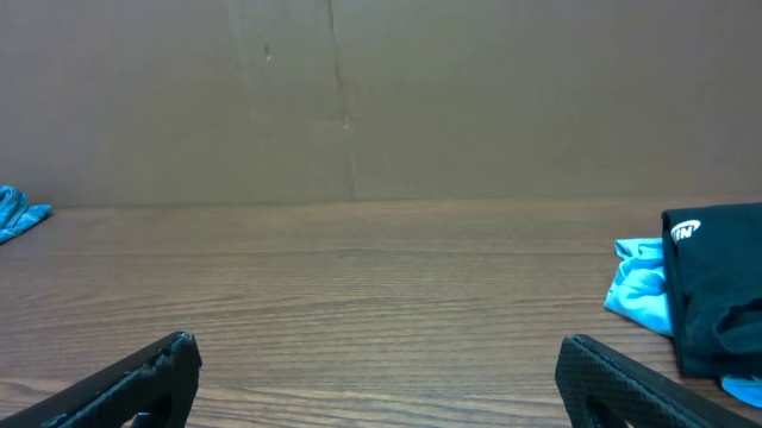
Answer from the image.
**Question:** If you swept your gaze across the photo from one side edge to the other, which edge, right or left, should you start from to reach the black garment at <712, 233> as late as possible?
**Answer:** left

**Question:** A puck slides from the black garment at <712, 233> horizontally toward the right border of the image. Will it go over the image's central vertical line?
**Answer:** no

